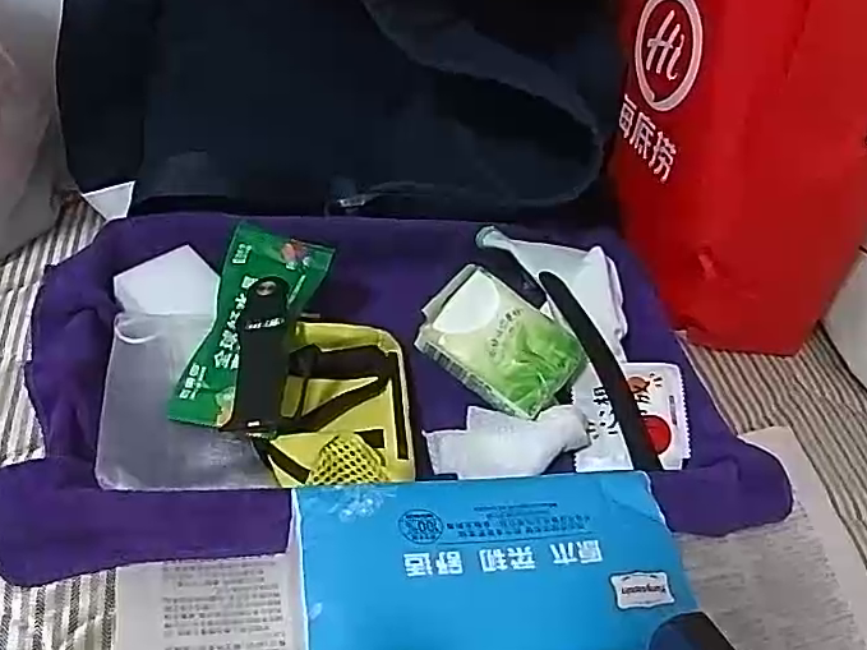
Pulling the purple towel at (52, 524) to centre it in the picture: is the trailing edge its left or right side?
left
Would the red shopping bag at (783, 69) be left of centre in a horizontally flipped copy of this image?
yes
